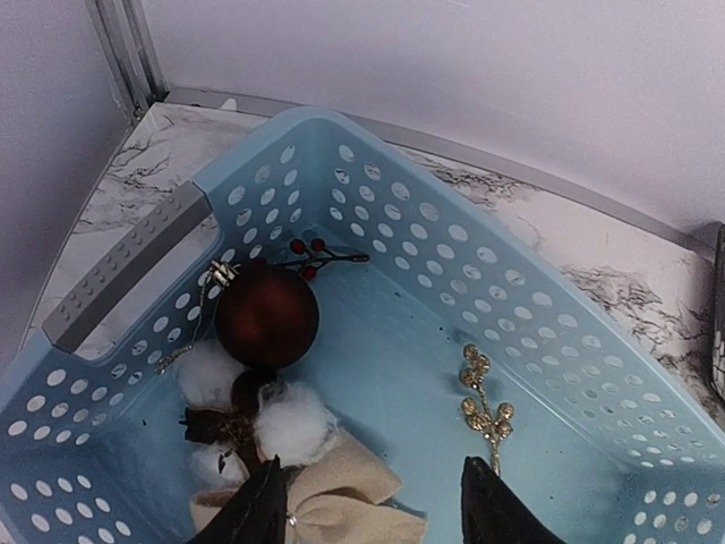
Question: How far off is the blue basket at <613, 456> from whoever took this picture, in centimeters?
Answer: 18.7 cm.

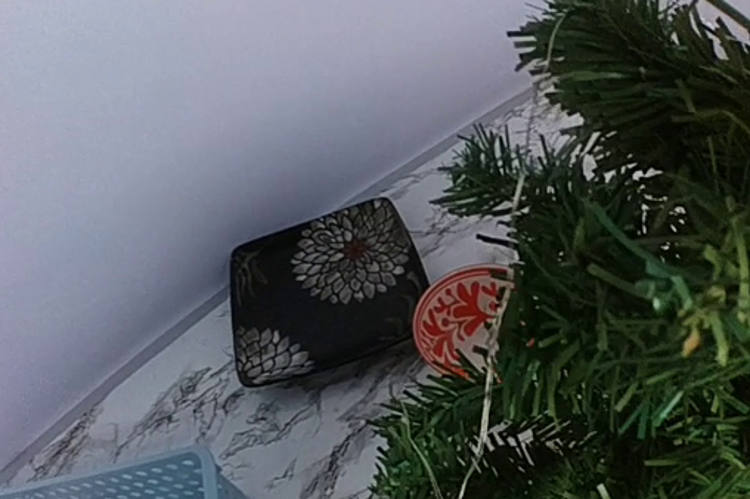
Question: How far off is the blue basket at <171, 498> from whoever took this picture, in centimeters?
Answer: 34.4 cm.

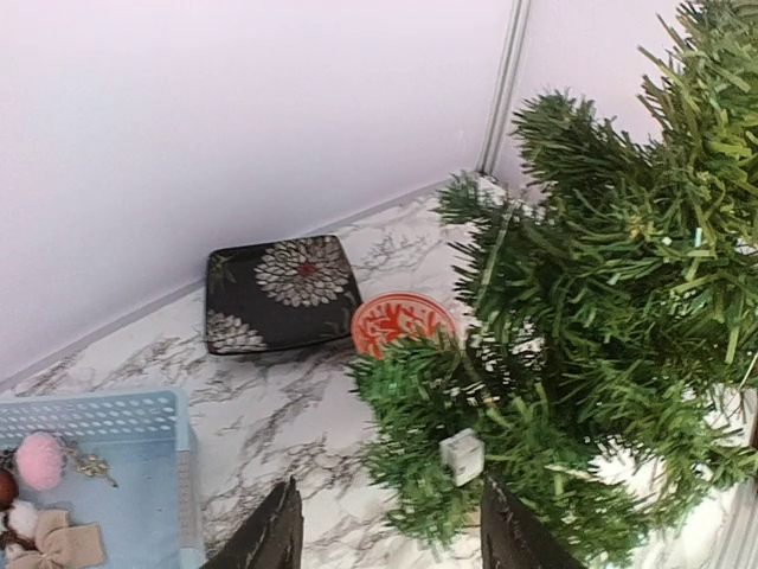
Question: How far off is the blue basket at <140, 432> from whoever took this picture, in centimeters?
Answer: 33.7 cm.

